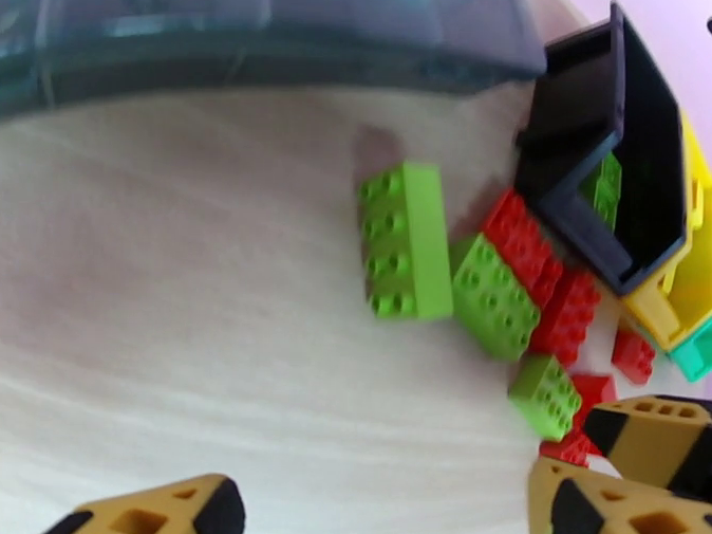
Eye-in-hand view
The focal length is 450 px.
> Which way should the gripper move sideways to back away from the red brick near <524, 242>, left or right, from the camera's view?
left
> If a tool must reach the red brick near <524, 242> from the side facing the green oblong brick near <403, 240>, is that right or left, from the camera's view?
left
